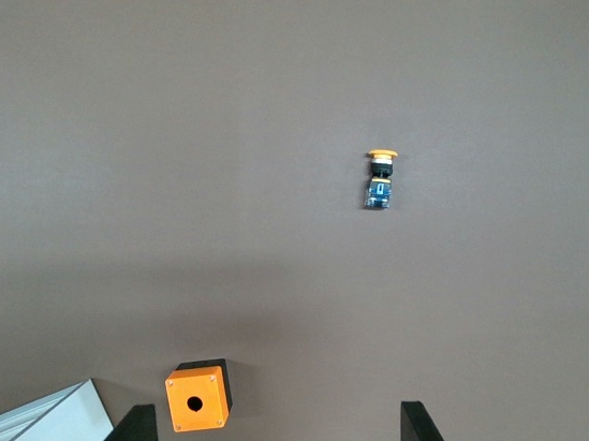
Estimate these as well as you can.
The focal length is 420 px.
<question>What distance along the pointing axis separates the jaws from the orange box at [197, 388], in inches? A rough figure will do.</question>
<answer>15 in</answer>
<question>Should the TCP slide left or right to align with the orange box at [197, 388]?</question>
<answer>left</answer>
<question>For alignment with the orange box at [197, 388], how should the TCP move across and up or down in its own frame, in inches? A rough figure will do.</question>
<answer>left 5 in; down 6 in</answer>
